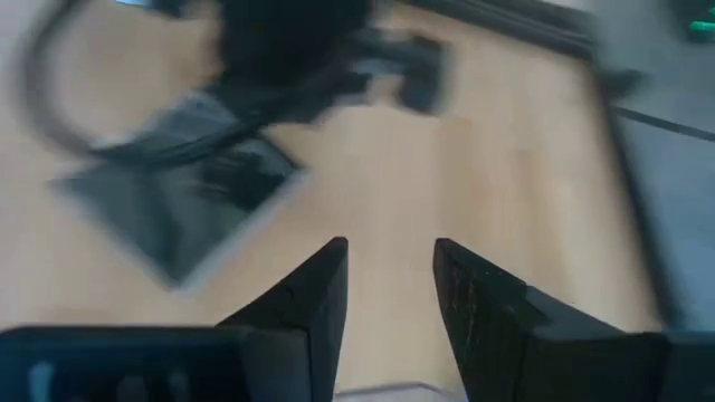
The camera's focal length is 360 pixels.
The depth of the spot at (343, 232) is 0.309m.
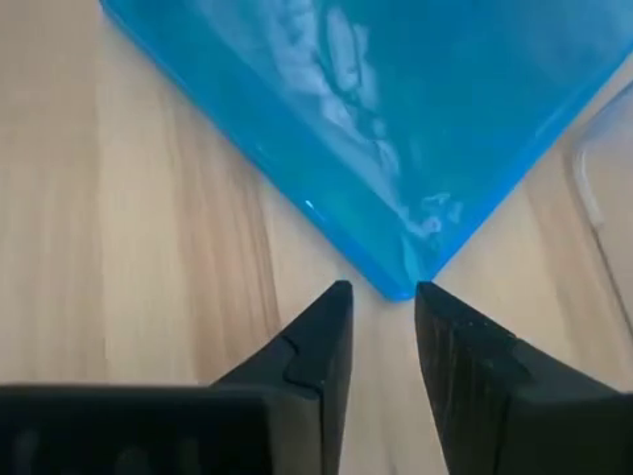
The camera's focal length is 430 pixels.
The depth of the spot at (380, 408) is 0.121m.
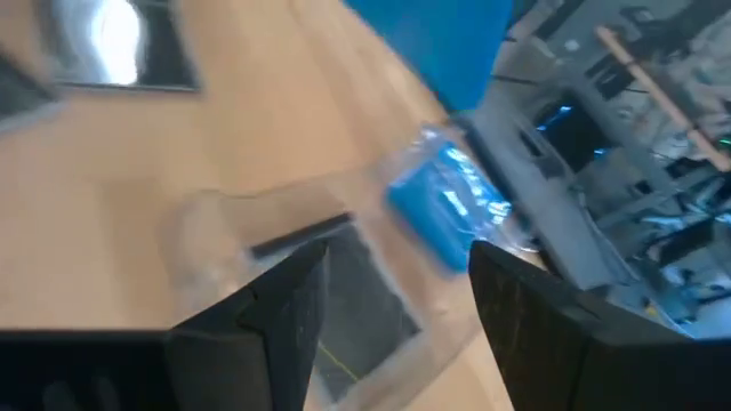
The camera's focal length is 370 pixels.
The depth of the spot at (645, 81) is 2.690m.
